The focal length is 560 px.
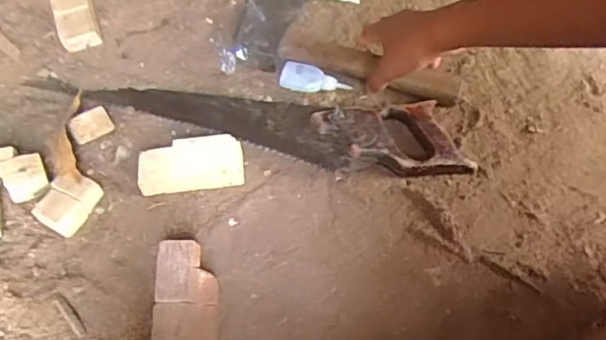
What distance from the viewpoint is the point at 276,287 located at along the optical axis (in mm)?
524

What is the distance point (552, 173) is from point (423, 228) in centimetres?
16.6

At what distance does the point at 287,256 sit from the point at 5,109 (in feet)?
1.113

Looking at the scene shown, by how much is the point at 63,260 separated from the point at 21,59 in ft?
0.767

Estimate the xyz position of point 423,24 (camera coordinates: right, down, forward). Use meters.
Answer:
(0.107, -0.130, 0.494)

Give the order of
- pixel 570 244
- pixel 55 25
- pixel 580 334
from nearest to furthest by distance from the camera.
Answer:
pixel 580 334
pixel 570 244
pixel 55 25

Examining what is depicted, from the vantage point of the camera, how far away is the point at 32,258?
0.534 meters

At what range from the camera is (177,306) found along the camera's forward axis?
472 mm

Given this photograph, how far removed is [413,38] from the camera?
491 millimetres

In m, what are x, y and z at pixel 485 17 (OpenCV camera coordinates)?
(0.149, -0.125, 0.454)

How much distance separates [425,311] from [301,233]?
0.140 meters

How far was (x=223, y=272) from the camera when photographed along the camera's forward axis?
20.79 inches

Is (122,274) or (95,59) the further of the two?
(95,59)

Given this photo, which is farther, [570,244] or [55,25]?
[55,25]

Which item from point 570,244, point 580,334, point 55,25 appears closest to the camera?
point 580,334

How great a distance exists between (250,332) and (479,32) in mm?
327

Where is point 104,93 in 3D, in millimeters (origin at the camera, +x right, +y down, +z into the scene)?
(-217, -84, 611)

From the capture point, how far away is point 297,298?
518 mm

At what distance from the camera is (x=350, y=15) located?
70.6cm

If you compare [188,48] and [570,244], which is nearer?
[570,244]

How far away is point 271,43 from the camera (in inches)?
25.00

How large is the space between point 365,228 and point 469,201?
0.114 m

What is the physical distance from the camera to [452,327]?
50.5 centimetres
